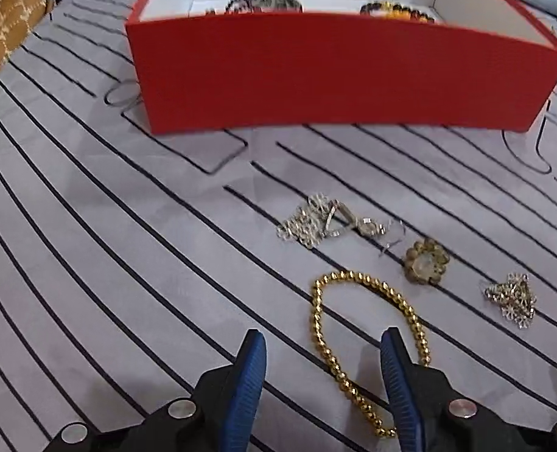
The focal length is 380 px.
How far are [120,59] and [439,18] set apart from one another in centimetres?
26.9

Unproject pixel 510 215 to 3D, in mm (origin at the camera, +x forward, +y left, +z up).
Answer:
(165, -117, 7)

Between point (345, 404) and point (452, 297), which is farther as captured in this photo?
point (452, 297)

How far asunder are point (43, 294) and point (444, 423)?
0.155m

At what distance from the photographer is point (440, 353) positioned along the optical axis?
0.420 ft

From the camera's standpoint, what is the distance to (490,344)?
0.130m

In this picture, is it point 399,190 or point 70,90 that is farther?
point 70,90

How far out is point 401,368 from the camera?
9.2cm

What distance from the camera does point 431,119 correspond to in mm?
190

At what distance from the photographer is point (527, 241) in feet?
0.513

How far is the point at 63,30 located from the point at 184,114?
0.206 m

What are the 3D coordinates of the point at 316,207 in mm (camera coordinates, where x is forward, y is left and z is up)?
(162, -17, 8)

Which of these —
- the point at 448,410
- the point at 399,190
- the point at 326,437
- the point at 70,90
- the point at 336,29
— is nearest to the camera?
the point at 448,410

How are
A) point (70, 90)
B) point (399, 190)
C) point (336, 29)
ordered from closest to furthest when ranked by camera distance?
point (336, 29)
point (399, 190)
point (70, 90)

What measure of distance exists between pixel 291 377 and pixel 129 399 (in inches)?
2.38

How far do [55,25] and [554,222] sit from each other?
42.0cm

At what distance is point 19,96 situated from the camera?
0.207 metres

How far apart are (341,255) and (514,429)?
0.098 metres

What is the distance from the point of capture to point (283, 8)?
0.256 meters

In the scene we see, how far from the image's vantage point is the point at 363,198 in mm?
167

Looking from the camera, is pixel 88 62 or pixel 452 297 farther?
pixel 88 62

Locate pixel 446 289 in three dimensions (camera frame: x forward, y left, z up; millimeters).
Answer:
(143, -70, -26)

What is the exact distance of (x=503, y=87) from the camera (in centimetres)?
16.8
